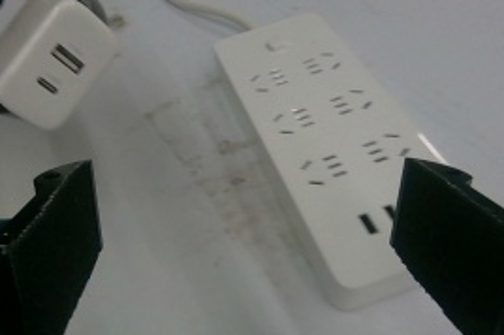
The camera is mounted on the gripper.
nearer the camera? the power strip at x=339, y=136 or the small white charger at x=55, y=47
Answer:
the small white charger
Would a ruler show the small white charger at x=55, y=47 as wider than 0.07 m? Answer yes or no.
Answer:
no
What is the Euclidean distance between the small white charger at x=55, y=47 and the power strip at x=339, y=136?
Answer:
6.3 in
